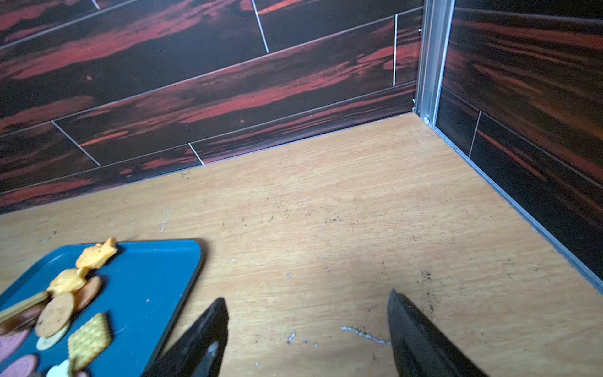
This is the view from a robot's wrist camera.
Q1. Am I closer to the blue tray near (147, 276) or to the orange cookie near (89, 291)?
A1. the blue tray

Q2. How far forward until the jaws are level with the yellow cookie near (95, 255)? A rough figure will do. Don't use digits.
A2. sixteen centimetres

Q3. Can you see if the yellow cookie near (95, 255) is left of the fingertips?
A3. yes

